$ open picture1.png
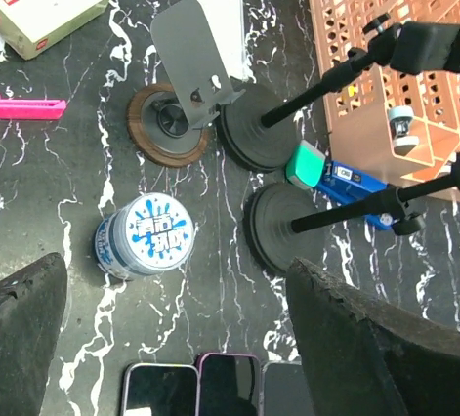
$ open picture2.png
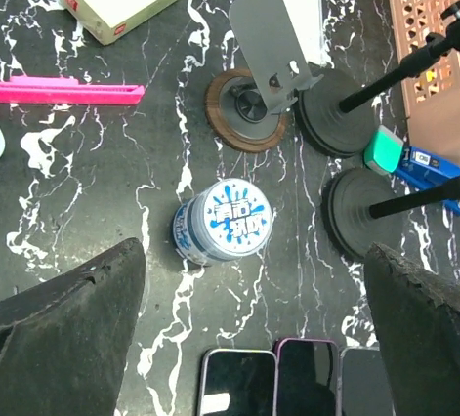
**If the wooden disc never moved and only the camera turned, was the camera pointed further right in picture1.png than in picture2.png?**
yes

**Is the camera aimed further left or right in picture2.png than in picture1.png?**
left

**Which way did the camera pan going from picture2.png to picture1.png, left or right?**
right

